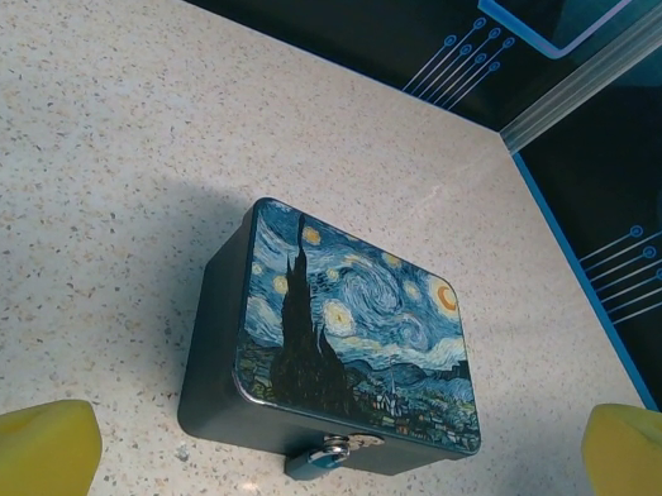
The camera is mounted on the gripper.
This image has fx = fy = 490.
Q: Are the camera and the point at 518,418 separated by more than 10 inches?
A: Yes.
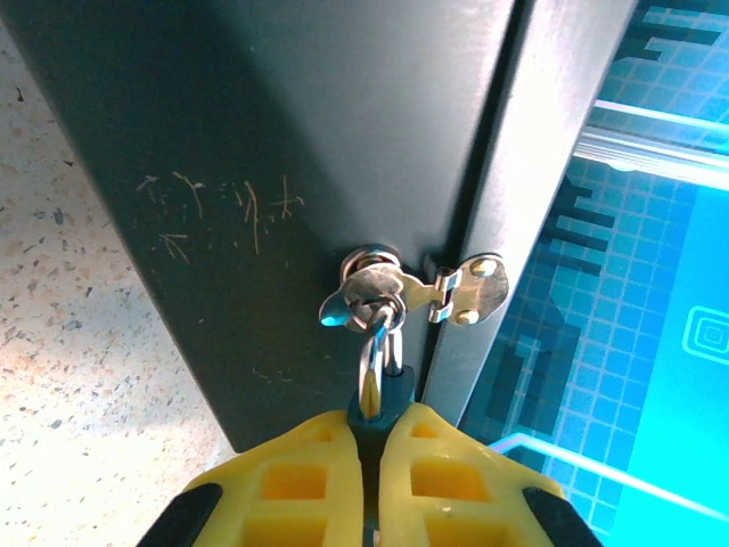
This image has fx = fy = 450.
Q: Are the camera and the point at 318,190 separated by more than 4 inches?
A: No.
